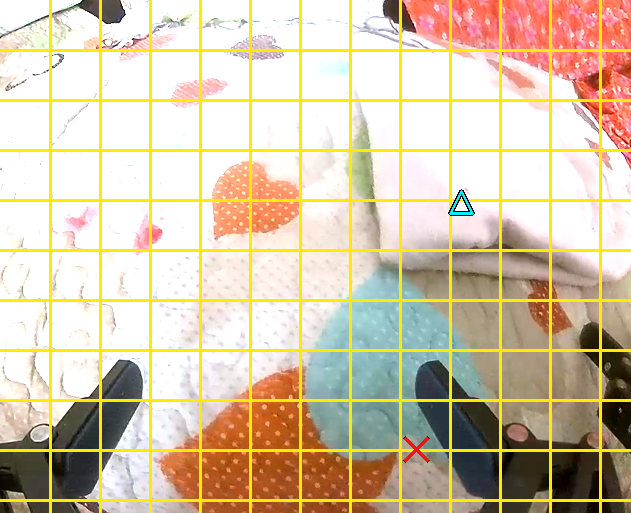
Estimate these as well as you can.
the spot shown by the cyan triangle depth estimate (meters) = 0.14
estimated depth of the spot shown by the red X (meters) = 0.12
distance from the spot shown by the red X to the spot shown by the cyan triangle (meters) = 0.11
